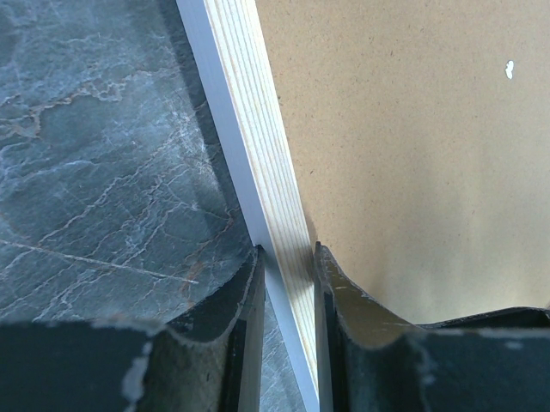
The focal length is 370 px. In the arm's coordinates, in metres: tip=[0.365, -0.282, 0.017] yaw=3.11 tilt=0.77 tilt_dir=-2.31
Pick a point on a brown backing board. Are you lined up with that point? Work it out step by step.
Brown backing board: pixel (449, 154)
Where the gripper would land if lowered vertically: (277, 244)
Gap right in the picture ≈ 0.099 m
Gap up in the picture ≈ 0.029 m
Picture right, in the arm's axes = (cos(yaw), sin(yaw)) = (cos(3.11), sin(3.11)) = (-1.000, 0.032)
Picture up, in the arm's axes = (-sin(yaw), cos(yaw)) = (-0.032, -1.000)
Move = gap right × picture right + gap up × picture up = 0.099 × (-1.000, 0.032) + 0.029 × (-0.032, -1.000) = (-0.100, -0.026) m
Target = tip + move = (0.365, -0.282) + (-0.100, -0.026) = (0.265, -0.308) m
Length of the move = √((-0.100)² + (-0.026)²) = 0.103 m
Lined up (within 0.02 m)? 0.103 ≥ 0.02, so no
